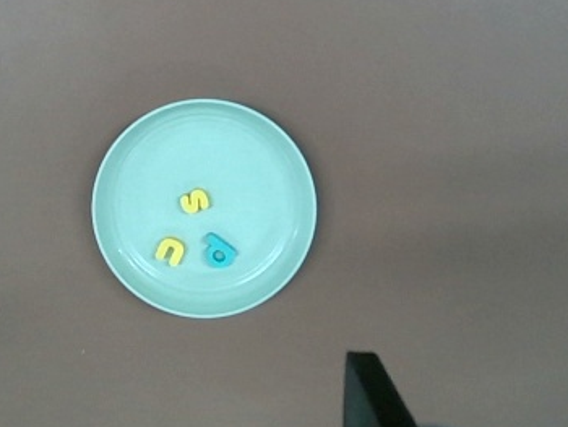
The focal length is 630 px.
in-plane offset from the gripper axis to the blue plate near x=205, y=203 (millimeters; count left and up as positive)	-13, -47
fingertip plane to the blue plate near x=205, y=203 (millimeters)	402
